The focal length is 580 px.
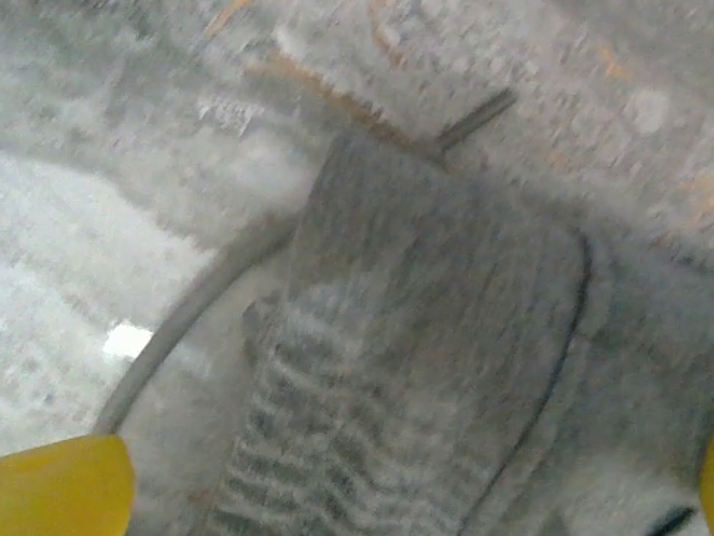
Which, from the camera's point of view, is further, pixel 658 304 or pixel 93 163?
pixel 93 163

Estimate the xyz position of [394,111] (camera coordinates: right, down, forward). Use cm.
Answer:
(0.8, -3.5, 12.9)

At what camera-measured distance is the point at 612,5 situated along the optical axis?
120 mm

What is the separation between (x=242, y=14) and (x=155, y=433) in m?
0.107

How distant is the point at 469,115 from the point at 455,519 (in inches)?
3.36

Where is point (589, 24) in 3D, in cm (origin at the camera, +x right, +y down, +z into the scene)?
(5.1, -5.3, 12.1)

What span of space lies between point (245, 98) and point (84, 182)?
0.042 m

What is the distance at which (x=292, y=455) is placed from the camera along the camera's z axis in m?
0.116

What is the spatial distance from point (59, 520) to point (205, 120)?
0.083 m

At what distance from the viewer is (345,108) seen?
0.129 metres

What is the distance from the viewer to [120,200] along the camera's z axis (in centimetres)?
13.7

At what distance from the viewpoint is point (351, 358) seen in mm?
108

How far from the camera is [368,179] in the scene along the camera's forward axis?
0.108 m

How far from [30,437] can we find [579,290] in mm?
143

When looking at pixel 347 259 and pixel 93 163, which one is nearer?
pixel 347 259

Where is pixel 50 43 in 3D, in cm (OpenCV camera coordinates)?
(-6.5, -4.8, 12.7)

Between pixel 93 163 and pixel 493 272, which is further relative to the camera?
pixel 93 163

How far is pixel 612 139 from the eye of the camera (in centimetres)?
12.9

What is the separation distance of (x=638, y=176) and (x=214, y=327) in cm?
10.9

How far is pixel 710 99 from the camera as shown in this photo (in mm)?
125

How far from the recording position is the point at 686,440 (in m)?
0.107
